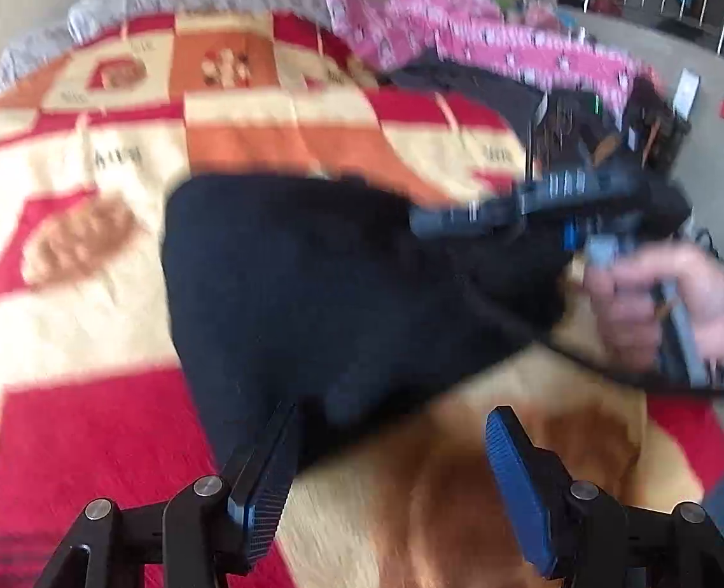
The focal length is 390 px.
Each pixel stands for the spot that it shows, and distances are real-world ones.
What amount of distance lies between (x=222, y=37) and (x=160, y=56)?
0.535ft

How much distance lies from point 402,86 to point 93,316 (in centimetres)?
93.4

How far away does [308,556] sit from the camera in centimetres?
11.1

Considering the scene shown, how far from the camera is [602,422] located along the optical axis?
18.1cm

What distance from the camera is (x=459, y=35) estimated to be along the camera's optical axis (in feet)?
3.620

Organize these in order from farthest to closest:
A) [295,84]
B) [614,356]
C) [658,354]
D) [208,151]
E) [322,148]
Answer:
[295,84] → [322,148] → [208,151] → [614,356] → [658,354]

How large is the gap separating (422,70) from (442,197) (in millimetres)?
765

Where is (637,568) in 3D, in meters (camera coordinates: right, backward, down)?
(0.058, -0.053, 0.058)

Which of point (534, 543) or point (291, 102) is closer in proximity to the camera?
point (534, 543)

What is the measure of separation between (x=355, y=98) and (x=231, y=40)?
0.527 m

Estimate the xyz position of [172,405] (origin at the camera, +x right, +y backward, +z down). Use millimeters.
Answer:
(-82, -149, 46)

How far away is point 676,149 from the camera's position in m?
1.250

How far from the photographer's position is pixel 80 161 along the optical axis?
0.307 metres

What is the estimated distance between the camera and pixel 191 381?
0.518ft

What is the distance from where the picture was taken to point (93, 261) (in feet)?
0.713

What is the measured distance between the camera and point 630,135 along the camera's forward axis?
0.635ft

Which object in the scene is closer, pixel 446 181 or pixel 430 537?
pixel 430 537

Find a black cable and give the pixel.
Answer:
(717,389)

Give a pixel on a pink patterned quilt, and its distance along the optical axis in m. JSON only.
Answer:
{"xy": [464, 32], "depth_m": 1.086}
